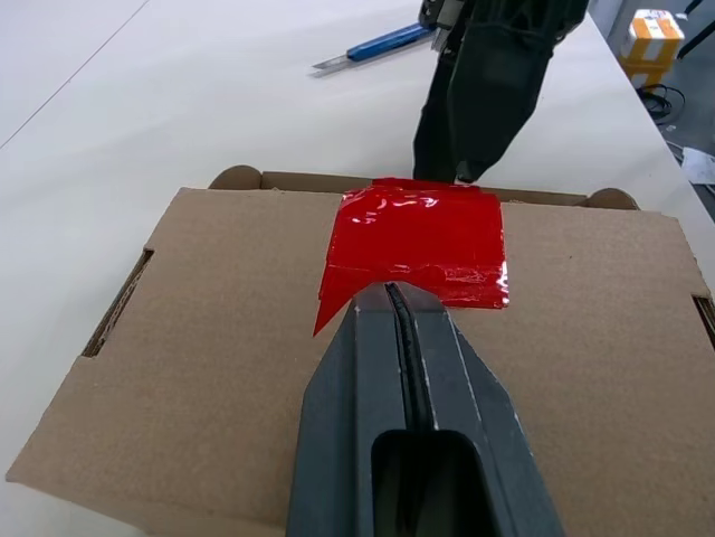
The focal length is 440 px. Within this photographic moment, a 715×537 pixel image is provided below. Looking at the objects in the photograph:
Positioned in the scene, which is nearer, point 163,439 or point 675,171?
point 163,439

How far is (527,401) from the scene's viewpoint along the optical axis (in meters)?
0.091

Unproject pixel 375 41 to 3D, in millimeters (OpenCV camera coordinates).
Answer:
(14, -159, 308)

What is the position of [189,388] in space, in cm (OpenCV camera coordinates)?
(-3.7, 2.7, 9.9)

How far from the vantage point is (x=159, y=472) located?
8.7cm

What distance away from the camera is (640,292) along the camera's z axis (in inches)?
4.27

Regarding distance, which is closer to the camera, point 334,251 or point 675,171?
point 334,251

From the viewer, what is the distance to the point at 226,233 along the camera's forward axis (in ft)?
0.430

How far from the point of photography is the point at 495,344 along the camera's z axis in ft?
0.331

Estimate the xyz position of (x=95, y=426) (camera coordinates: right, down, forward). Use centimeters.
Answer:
(-5.6, 3.4, 9.4)

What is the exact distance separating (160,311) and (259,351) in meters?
0.031

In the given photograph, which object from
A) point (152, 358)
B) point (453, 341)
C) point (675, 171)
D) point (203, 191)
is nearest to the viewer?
point (453, 341)

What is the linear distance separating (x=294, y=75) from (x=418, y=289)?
0.254 metres

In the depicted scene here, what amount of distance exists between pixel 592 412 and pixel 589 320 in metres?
0.023

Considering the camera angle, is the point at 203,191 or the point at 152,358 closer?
the point at 152,358

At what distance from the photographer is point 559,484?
0.081 m

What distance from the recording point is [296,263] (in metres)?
0.121

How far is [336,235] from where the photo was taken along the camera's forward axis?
124 mm

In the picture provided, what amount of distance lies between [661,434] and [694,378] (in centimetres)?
1.8

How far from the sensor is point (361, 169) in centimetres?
22.6

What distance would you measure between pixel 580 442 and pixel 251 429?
0.066 metres

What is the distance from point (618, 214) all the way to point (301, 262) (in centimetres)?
9.4

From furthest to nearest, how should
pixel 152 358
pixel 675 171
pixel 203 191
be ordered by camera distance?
pixel 675 171 → pixel 203 191 → pixel 152 358
